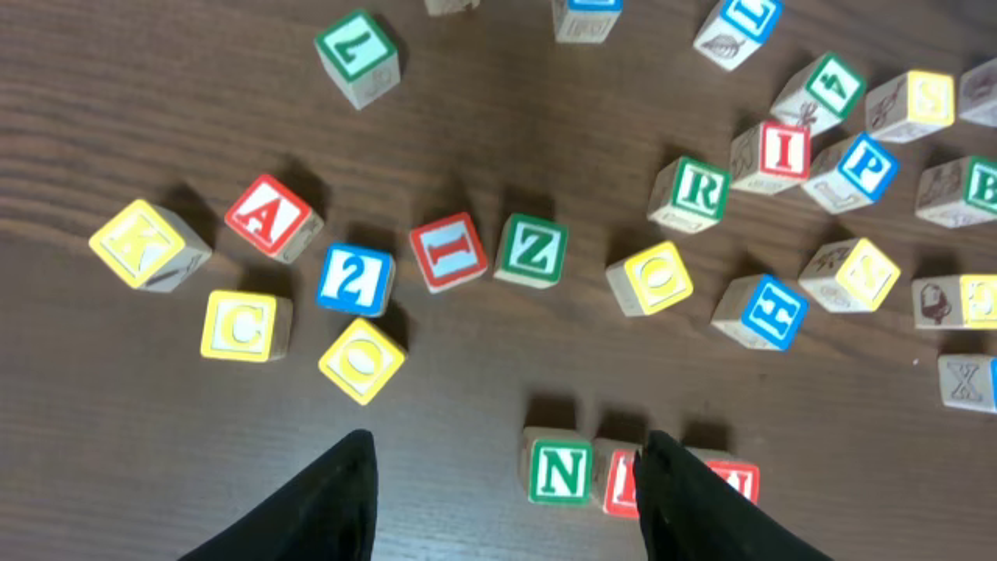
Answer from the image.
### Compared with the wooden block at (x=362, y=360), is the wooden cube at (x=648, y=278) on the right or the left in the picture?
right

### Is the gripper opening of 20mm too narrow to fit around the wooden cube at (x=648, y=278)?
yep

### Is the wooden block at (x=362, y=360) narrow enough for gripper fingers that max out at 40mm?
yep

